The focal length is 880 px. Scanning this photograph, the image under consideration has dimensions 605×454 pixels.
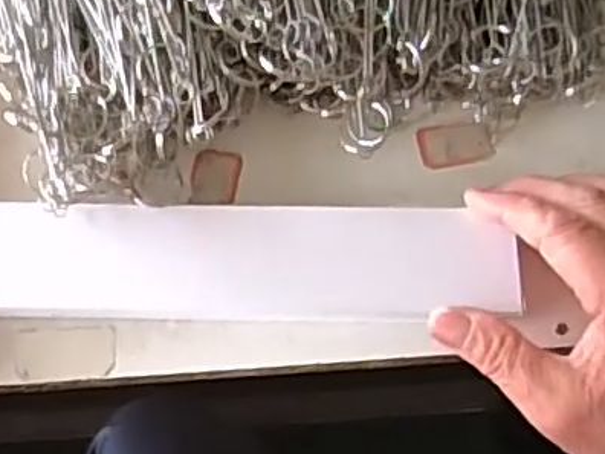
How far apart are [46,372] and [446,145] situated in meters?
0.221

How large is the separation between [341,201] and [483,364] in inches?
4.15

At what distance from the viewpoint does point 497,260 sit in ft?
1.316

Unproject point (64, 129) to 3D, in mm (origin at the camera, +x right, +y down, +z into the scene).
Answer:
(-108, -44, 397)

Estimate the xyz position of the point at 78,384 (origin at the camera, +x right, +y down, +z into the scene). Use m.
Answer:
(-0.103, 0.072, 0.398)

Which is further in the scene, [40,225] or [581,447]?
[40,225]

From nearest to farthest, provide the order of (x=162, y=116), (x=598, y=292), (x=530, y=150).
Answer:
(x=598, y=292), (x=162, y=116), (x=530, y=150)

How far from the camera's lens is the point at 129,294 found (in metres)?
0.404

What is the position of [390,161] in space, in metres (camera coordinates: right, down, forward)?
(0.043, -0.032, 0.433)

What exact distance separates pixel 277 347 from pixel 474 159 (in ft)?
0.441

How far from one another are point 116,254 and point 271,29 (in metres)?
0.125

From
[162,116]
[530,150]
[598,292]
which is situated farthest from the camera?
[530,150]

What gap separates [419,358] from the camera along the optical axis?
15.99 inches

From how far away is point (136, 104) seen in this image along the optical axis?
1.289ft

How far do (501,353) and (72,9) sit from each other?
0.808ft

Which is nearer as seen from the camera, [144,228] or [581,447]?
[581,447]

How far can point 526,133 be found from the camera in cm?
44.2

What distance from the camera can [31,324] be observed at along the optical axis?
402 mm

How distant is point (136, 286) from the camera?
40.5 cm

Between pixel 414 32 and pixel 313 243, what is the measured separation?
108 millimetres

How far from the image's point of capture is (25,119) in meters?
0.394

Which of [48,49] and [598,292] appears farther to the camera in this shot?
[48,49]

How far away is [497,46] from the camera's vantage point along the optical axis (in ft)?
1.386
